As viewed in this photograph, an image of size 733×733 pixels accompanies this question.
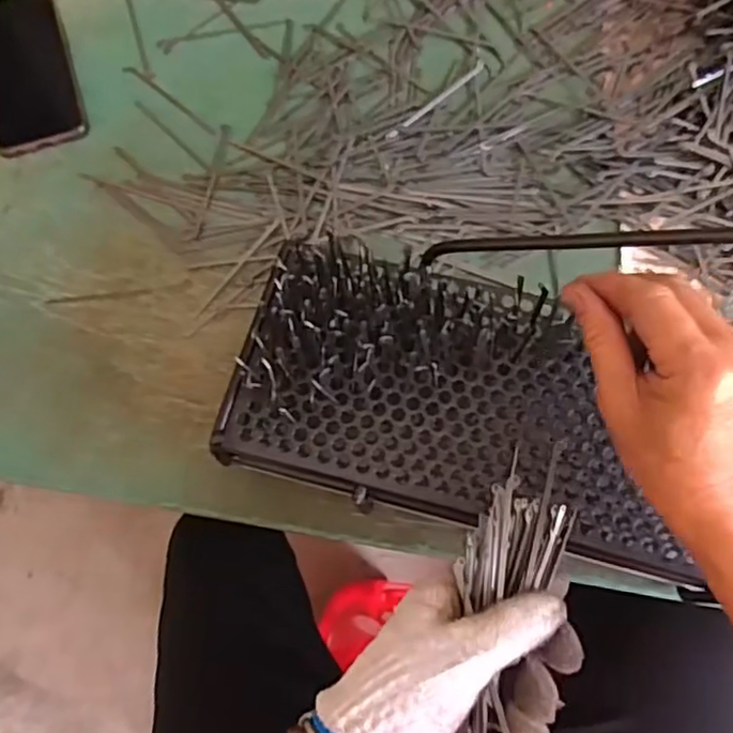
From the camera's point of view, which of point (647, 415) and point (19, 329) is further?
point (19, 329)

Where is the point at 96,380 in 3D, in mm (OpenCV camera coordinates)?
(-197, 10, 507)

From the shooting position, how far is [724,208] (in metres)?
0.524

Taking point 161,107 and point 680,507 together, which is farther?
point 161,107

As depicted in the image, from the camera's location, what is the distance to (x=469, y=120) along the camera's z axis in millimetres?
570

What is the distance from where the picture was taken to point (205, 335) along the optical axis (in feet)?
1.702

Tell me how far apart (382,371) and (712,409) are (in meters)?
0.189

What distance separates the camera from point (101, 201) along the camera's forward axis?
0.565 meters

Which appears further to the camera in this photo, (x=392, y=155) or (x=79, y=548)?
(x=79, y=548)

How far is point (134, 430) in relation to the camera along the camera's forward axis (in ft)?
1.618

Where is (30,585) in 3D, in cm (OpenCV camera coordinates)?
(-52.6, 34.5, 108.6)

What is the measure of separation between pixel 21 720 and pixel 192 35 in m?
0.979

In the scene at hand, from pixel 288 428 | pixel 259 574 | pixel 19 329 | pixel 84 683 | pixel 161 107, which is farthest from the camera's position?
pixel 84 683

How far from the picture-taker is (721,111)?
1.745 ft

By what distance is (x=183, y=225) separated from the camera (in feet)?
1.806

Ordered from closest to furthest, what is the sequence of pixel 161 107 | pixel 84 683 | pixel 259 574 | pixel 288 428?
1. pixel 288 428
2. pixel 161 107
3. pixel 259 574
4. pixel 84 683

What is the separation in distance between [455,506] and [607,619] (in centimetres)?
24.6

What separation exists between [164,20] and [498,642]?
0.590 metres

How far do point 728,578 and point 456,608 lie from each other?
0.413 ft

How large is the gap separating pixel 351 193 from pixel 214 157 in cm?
12.2

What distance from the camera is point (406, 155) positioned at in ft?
1.833

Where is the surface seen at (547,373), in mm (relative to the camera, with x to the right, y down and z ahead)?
(109, 5, 404)

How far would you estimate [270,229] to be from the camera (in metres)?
0.540
